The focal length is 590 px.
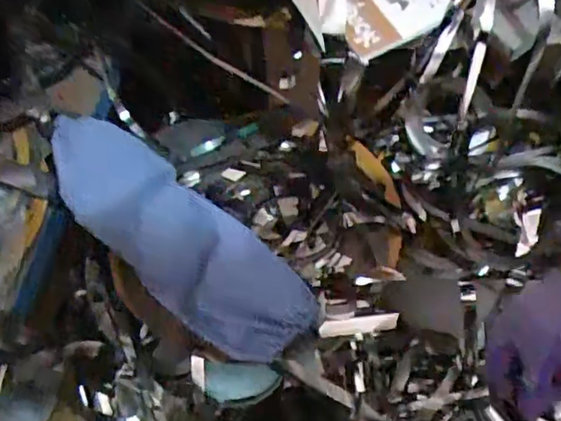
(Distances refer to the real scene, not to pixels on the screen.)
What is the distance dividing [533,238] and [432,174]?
6.86 inches

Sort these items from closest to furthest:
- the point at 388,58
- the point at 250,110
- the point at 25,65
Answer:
the point at 388,58, the point at 25,65, the point at 250,110

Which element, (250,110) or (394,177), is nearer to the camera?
(394,177)

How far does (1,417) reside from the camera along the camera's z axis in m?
0.875

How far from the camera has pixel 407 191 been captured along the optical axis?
87.0 centimetres

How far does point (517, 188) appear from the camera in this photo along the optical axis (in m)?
0.898

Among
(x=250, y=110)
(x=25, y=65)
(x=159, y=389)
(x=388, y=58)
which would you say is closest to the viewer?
(x=388, y=58)

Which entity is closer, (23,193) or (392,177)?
(23,193)

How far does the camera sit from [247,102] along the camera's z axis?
1.006 metres

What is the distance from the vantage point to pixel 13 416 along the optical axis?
2.902ft

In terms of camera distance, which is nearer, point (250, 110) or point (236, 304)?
point (236, 304)

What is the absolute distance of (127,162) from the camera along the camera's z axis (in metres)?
0.782

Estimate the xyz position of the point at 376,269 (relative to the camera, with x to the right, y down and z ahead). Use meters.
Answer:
(0.123, 0.076, 0.756)

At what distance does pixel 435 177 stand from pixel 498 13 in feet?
0.948

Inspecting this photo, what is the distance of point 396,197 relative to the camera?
0.860 metres

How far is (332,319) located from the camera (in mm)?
721

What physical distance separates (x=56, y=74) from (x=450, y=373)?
0.853 metres

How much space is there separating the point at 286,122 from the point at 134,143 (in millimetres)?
336

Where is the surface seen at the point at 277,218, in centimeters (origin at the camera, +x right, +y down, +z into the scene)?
(-0.5, 1.1, 83.0)

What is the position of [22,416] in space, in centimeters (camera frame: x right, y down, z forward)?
(-39.3, 31.4, 89.3)

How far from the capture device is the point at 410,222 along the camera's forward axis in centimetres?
84.0

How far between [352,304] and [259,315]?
0.118 meters

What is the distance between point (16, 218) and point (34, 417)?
0.359m
